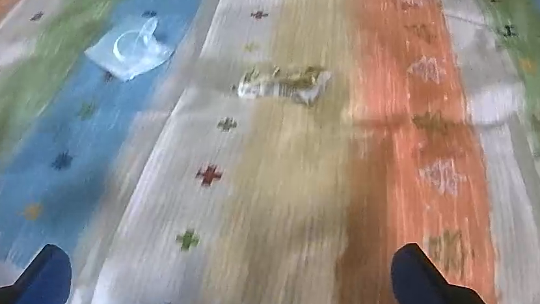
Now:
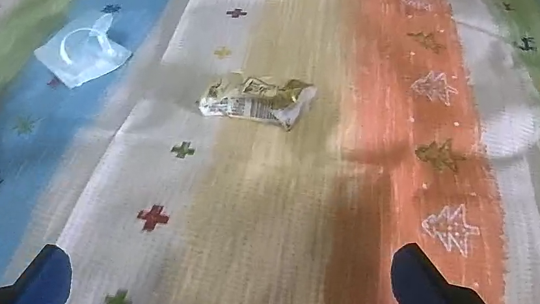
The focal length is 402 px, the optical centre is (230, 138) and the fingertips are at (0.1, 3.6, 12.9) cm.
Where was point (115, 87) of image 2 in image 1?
[163, 78]
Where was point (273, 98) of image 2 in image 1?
[297, 81]
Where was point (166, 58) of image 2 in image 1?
[204, 54]
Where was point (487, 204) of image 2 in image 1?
[473, 158]
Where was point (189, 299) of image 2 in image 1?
[244, 234]
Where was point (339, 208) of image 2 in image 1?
[353, 161]
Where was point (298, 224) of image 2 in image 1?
[323, 174]
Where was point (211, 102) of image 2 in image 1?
[246, 87]
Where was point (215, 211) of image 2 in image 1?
[258, 167]
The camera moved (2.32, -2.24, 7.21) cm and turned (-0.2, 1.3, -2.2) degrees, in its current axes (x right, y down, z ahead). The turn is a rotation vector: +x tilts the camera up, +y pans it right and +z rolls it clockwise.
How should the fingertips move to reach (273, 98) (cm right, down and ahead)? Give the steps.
In image 1: (297, 81)
Lens distortion: small
Corrected for the turn = (297, 81) rotated by (0.2, -1.3, 2.2) degrees = (290, 82)
Disparity in x = 290 − 273 = 17 px
Pixels from centre = 290 − 230 = 60 px
Depth = (focal length × move right − pixels from centre × move ahead) / disparity = (402 × 2.32 − 60 × 7.21) / 17 = (932.64 − 432.6) / 17 = 500.04 / 17 = 29.4 cm
Right of the camera = (x − centre x) × depth / focal length = (273 − 230) × 29.4 / 402 = 3.1 cm
Down from the camera = (y − centre y) × depth / focal length = (98 − 138) × 29.4 / 402 = -2.9 cm
Offset = (right, down, depth) − fingertips = (3.1, -2.9, 29.4) − (0.1, 3.6, 12.9) = (3.0, -6.5, 16.5) cm
Is that point where the fingertips would close? no
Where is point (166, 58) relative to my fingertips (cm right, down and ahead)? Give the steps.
In image 1: (204, 54)
Lens distortion: small
Corrected for the turn = (204, 54) rotated by (0.2, -1.3, 2.2) degrees = (198, 51)
Disparity in x = 198 − 166 = 32 px
Pixels from centre = 198 − 230 = -32 px
Depth = (focal length × move right − pixels from centre × move ahead) / disparity = (402 × 2.32 − (-32) × 7.21) / 32 = (932.64 − (-230.72)) / 32 = 1163.36 / 32 = 36.4 cm
Right of the camera ≈ -5.9 cm
Down from the camera ≈ -7.3 cm
Offset = (right, down, depth) − fingertips = (-5.9, -7.3, 36.4) − (0.1, 3.6, 12.9) = (-6.0, -10.9, 23.5) cm
Is that point where the fingertips would close? no
